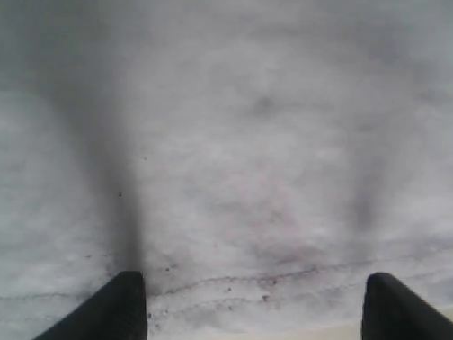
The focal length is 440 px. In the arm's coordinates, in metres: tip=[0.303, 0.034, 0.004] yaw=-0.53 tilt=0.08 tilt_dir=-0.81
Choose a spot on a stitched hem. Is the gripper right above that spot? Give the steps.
Stitched hem: pixel (264, 280)
Where the gripper would land: (246, 261)
Offset right in the image ≈ 0.006 m
Offset up in the image ≈ -0.008 m
Image right, in the arm's axes = (cos(yaw), sin(yaw)) = (cos(-0.53), sin(-0.53)) = (0.863, -0.506)
Image up, in the arm's axes = (-sin(yaw), cos(yaw)) = (0.506, 0.863)
Move = offset right · image right + offset up · image up = 0.006 · (0.863, -0.506) + (-0.008) · (0.506, 0.863) = (0.001, -0.010) m
Goal = tip + move = (0.303, 0.034) + (0.001, -0.010) = (0.304, 0.024) m
Distance to move = √(0.001² + (-0.010)²) = 0.010 m
Lined up (within 0.02 m)? 0.010 < 0.02, so yes
